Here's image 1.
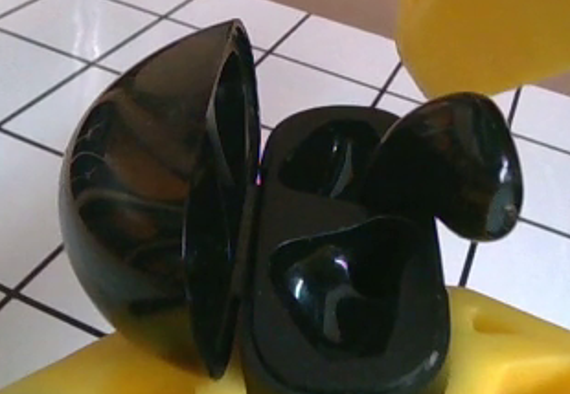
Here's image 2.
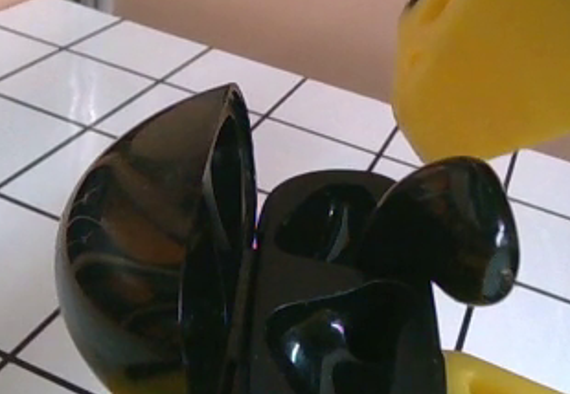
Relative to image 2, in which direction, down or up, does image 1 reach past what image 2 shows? down
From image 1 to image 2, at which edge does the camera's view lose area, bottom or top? bottom
